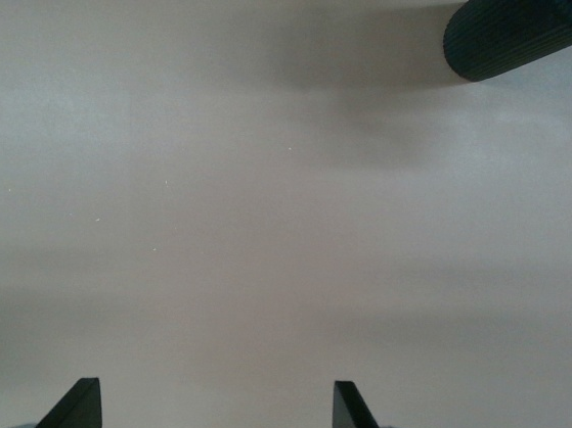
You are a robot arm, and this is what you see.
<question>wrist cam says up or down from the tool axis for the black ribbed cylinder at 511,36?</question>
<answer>up</answer>
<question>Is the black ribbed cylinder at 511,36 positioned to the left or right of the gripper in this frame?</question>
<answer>right</answer>
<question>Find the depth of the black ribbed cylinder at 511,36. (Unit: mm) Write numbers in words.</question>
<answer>three hundred fifty-four millimetres</answer>
